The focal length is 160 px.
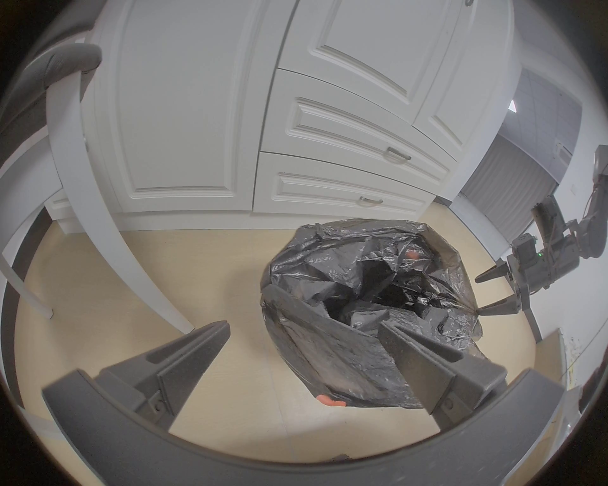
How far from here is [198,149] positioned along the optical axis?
29.6 centimetres

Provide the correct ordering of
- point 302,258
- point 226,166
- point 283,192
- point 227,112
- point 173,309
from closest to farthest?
1. point 302,258
2. point 173,309
3. point 227,112
4. point 226,166
5. point 283,192

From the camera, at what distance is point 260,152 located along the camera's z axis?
0.346 metres

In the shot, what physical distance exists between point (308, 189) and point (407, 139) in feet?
1.125

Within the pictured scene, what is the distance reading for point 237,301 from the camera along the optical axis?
0.370m

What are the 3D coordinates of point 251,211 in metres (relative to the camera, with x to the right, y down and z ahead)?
(-0.157, -0.098, 0.477)

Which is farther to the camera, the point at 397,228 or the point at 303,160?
the point at 303,160

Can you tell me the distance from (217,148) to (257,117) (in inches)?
4.40

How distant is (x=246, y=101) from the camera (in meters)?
0.252

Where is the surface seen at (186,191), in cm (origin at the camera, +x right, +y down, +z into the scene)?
(-30.4, -13.6, 36.1)

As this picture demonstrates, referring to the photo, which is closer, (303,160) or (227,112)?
(227,112)

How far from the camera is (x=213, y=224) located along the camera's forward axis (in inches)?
18.71

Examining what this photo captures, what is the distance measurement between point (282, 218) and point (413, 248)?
1.324 ft

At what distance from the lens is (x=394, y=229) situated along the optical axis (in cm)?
21.7

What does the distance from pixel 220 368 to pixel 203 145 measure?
0.472 metres

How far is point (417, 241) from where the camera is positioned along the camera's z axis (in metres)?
0.224

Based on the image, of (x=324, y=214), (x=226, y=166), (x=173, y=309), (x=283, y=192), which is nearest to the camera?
(x=173, y=309)

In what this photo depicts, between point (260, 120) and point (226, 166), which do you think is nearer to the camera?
point (260, 120)

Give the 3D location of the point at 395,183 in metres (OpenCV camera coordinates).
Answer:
(0.329, -0.217, 0.522)

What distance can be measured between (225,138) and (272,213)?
0.260m

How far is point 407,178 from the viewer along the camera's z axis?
517 millimetres

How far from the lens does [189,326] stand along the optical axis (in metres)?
0.272

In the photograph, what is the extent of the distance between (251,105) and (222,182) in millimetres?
196
